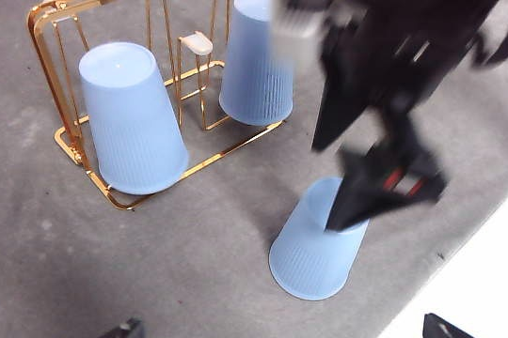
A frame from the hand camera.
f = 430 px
1. the outer cup @ <140, 149> how wide
No need to be exact. Tell me briefly.
Maybe 67mm.
2. Estimate depth: the outer cup @ <140, 149>. No need to be exact. Tell me briefly.
Approximately 353mm.
3. Whats the length of the outer cup @ <140, 149>
No need to be exact. Tell me briefly.
Approximately 125mm.
